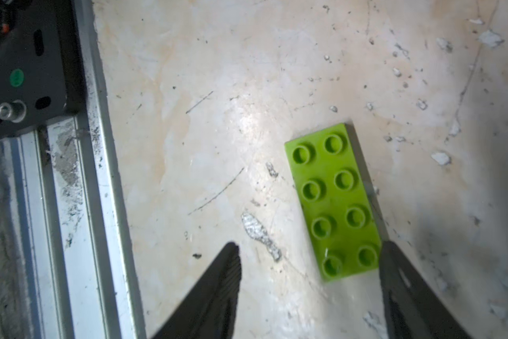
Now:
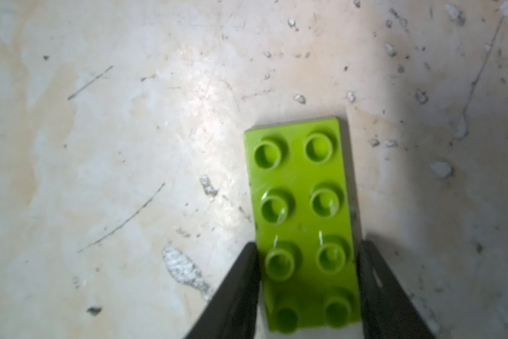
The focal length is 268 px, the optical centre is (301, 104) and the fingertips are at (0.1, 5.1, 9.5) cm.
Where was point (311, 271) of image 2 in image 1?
[343, 230]
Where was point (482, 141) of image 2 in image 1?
[473, 137]
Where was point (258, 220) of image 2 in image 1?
[302, 198]
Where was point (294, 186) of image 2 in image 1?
[323, 174]
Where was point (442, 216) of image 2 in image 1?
[444, 195]
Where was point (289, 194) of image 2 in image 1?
[320, 180]
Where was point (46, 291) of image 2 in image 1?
[167, 240]
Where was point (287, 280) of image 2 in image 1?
[327, 238]
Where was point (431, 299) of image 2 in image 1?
[438, 261]
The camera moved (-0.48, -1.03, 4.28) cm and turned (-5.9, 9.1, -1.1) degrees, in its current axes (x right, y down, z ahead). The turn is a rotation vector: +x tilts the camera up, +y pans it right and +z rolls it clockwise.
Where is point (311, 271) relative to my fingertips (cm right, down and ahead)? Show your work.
Same point in image 1: (343, 230)
Lens distortion: small
With the camera's turn undone = (343, 230) rotated by (5.9, -9.1, 1.1) degrees = (297, 197)
Parallax in y = 197 - 271 = -74 px
Pixels from centre = 197 - 104 = 93 px
Depth = (focal length × move down - pixels from centre × move ahead) / parallax = (268 × (-1.03) - 93 × 4.28) / (-74) = (-276.04 - 398.04) / (-74) = -674.08 / (-74) = 9.1 cm
Right of the camera ≈ 0.3 cm
Down from the camera ≈ 5.3 cm
Offset = (right, down, depth) - fingertips = (0.3, 5.3, 9.1) - (0.1, 5.1, 9.5) = (0.2, 0.2, -0.4) cm
Is that point where the fingertips would close? yes
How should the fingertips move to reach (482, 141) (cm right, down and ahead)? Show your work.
Same point in image 1: (473, 137)
Lens distortion: small
With the camera's turn undone = (473, 137) rotated by (5.9, -9.1, 1.1) degrees = (417, 110)
Parallax in x = 417 - 482 = -65 px
Pixels from centre = 417 - 301 = 116 px
Depth = (focal length × move right - pixels from centre × move ahead) / parallax = (268 × (-0.48) - 116 × 4.28) / (-65) = (-128.64 - 496.48) / (-65) = -625.12 / (-65) = 9.6 cm
Right of the camera = (x - centre x) × depth / focal length = (482 - 301) × 9.6 / 268 = 6.5 cm
Down from the camera = (y - centre y) × depth / focal length = (141 - 104) × 9.6 / 268 = 1.3 cm
Offset = (right, down, depth) - fingertips = (6.5, 1.3, 9.6) - (0.1, 5.1, 9.5) = (6.4, -3.8, 0.1) cm
Is that point where the fingertips would close? no
